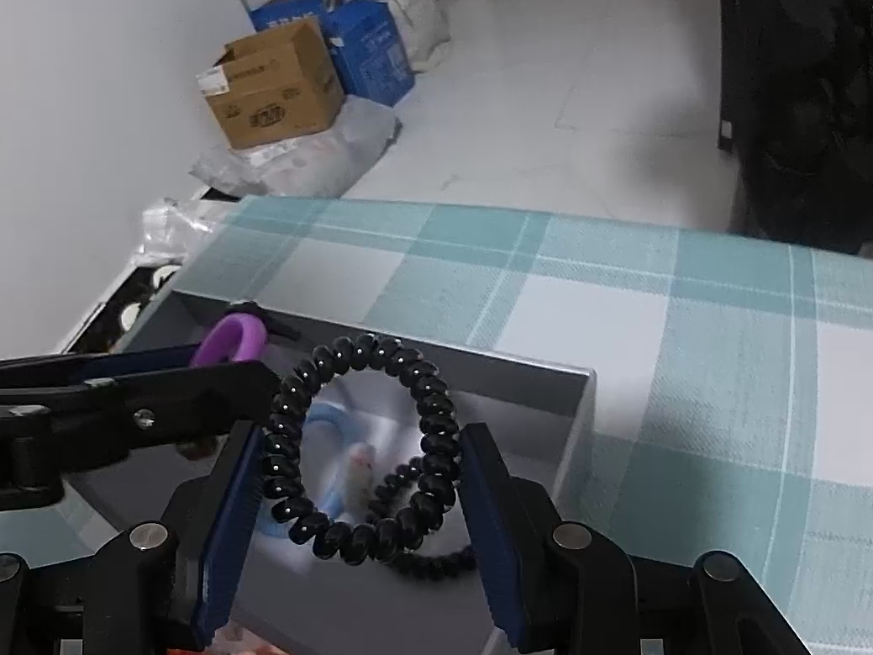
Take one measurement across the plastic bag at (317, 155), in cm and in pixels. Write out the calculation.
Real span: about 43.9 cm
Edges: (225, 192), (397, 125)
Apparent span = sqrt((397 - 225)^2 + (192 - 125)^2) = 185 px
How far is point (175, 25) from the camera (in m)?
1.051
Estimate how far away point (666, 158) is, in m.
0.888
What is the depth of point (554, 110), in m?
1.121
